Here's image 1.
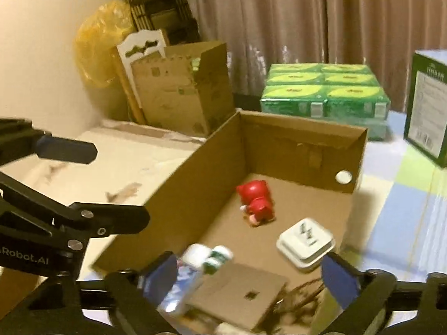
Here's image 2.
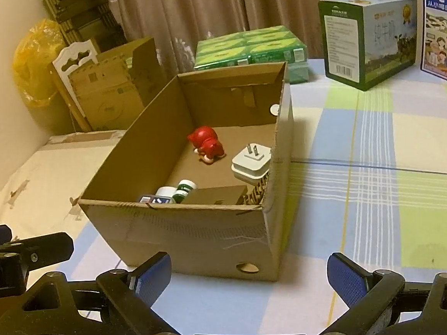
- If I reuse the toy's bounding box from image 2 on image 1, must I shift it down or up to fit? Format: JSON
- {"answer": "down"}
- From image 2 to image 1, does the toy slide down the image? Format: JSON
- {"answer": "yes"}
